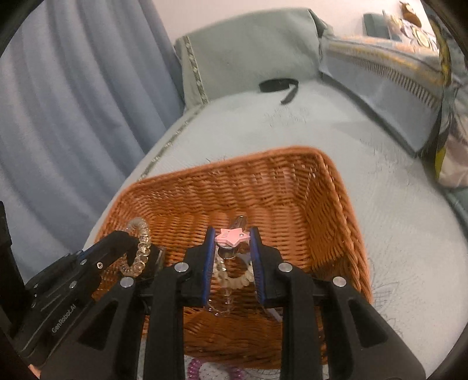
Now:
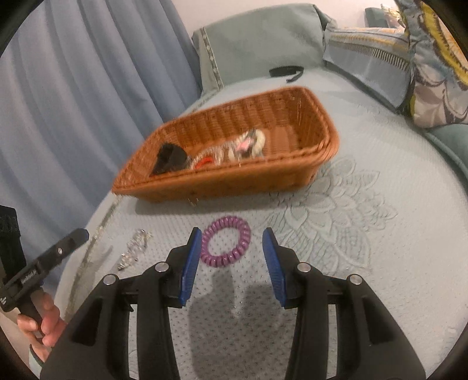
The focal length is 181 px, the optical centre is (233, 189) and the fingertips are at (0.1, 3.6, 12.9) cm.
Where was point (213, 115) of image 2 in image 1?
[190, 183]
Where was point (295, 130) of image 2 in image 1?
[303, 215]
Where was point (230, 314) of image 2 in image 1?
out of view
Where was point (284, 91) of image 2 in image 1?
[290, 156]
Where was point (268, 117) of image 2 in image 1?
[266, 191]
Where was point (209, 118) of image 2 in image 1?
[185, 185]
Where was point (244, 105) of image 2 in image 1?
[232, 171]
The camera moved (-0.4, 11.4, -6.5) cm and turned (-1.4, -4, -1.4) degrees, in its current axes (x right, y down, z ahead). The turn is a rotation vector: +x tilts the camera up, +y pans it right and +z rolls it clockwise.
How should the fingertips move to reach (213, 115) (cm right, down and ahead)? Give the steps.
Match in image 1: (190, 183)
Lens distortion: too large to triangulate
Depth ≈ 29.5 cm
Right of the camera ≈ -3.4 cm
Down from the camera ≈ -13.0 cm
From the fingertips = (right, down, depth) − fingertips = (-3.4, -13.0, 29.5) − (0.1, 3.6, 12.9) = (-3.5, -16.6, 16.6) cm
Between the fingers? no
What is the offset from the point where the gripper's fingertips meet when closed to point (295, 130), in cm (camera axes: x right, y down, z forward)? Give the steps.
Match in image 1: (303, 215)
Lens distortion: too large to triangulate
Depth ≈ 24.6 cm
Right of the camera ≈ 9.2 cm
Down from the camera ≈ -8.8 cm
From the fingertips = (right, down, depth) − fingertips = (9.2, -8.8, 24.6) − (0.1, 3.6, 12.9) = (9.1, -12.4, 11.7) cm
Between the fingers? no
